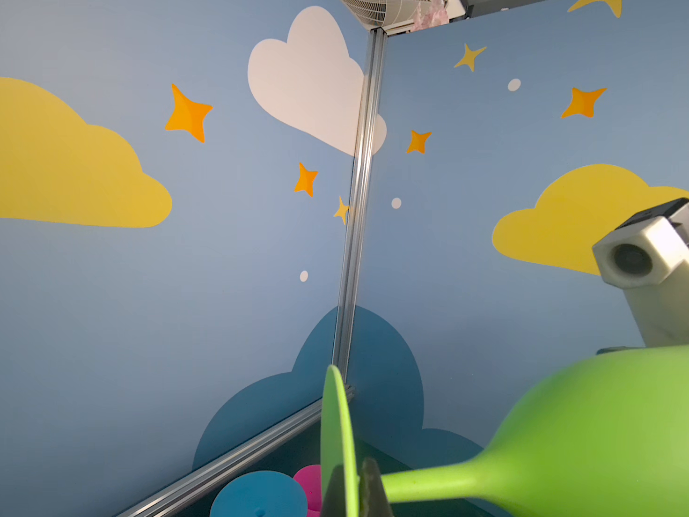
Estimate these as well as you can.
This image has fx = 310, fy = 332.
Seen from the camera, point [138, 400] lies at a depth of 46.0 cm.
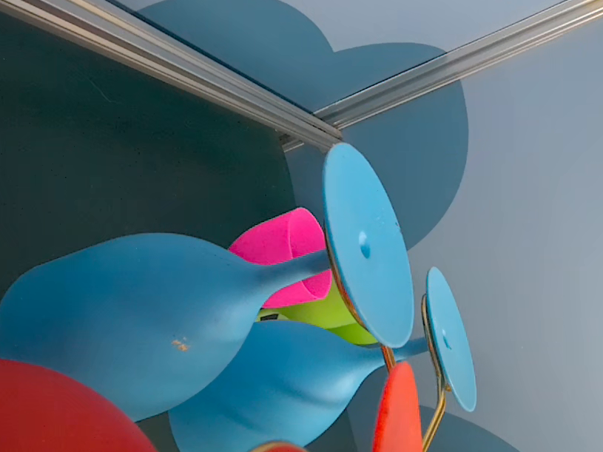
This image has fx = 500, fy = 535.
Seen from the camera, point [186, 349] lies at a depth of 21.8 cm.
